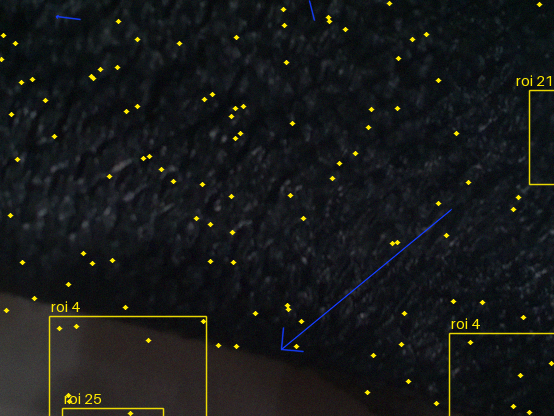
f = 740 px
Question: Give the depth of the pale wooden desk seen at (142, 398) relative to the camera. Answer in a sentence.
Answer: Relative to the camera, the pale wooden desk seen at (142, 398) sits at a depth of 30.1 centimetres.

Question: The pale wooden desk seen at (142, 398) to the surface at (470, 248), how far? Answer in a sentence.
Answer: The surface at (470, 248) lies at a distance from the pale wooden desk seen at (142, 398) of about 14.4 centimetres.

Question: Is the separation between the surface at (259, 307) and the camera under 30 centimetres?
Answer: yes

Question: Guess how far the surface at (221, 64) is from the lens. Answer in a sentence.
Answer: The z-distance from the camera to the surface at (221, 64) is 24.5 centimetres.

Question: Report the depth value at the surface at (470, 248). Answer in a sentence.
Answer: Looking through the camera, the surface at (470, 248) is about 25.0 centimetres away.

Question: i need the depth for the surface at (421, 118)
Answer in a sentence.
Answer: The range from the camera to the surface at (421, 118) is 26.3 centimetres.

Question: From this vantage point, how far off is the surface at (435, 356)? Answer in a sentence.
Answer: The range from the camera to the surface at (435, 356) is 23.8 centimetres.

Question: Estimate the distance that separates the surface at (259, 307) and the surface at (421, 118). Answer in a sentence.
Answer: The straight-line distance between the surface at (259, 307) and the surface at (421, 118) is 9.1 centimetres.

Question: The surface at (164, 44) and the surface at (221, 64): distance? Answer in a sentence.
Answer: As the crow flies, the surface at (164, 44) to the surface at (221, 64) is 1.9 centimetres.

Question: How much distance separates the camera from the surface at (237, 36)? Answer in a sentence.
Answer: The distance from the camera to the surface at (237, 36) is 25.1 centimetres.

